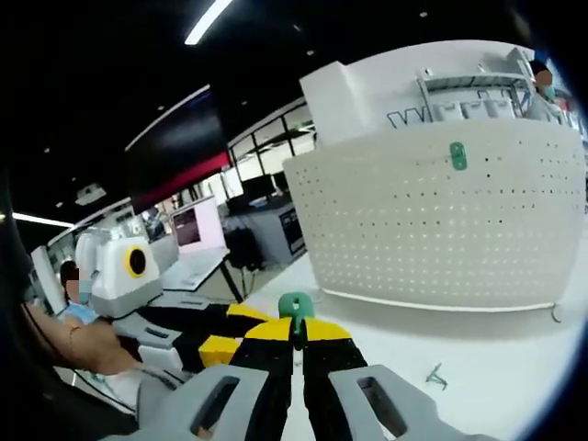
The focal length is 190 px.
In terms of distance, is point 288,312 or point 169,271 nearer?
point 288,312

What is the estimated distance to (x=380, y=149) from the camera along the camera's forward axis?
294mm

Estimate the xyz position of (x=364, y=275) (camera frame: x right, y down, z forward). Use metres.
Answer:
(0.154, 0.110, 0.423)

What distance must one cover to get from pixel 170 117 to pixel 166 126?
0.04 m

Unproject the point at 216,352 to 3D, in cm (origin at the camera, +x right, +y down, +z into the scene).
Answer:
(-5.1, 7.9, 9.7)

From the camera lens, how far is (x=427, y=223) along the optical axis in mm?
289

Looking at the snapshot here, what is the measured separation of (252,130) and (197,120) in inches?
169.61

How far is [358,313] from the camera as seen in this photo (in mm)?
412

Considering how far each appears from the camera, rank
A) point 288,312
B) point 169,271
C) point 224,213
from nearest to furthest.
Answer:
1. point 288,312
2. point 169,271
3. point 224,213

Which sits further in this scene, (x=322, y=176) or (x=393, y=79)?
(x=393, y=79)

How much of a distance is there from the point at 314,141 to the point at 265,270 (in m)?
1.99

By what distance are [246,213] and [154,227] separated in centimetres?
298.5

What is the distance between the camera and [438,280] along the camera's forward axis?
1.001ft

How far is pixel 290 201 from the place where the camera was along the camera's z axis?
8.510 feet

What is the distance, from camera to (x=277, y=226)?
7.813 ft

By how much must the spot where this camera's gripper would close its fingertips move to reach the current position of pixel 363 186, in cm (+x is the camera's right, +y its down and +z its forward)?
(11.2, -13.3, 21.7)

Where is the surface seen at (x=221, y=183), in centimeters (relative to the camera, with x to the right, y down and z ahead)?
(-216.7, -127.5, 519.0)

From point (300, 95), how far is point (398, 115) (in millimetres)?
1993

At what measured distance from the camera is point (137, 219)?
4003 mm

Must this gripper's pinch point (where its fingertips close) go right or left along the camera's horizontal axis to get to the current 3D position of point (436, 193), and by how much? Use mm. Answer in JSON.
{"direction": "right", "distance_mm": 221}

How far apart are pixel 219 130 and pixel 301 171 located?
36.8 centimetres

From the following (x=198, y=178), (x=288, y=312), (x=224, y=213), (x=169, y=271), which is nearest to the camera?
(x=288, y=312)

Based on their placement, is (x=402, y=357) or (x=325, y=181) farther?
(x=325, y=181)

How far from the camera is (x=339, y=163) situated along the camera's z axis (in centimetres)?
35.7

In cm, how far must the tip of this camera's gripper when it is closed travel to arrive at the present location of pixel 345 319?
33.8

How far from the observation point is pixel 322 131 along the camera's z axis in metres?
2.59

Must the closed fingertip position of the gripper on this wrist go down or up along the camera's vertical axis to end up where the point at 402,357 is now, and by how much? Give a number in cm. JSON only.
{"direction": "down", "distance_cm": 18.1}
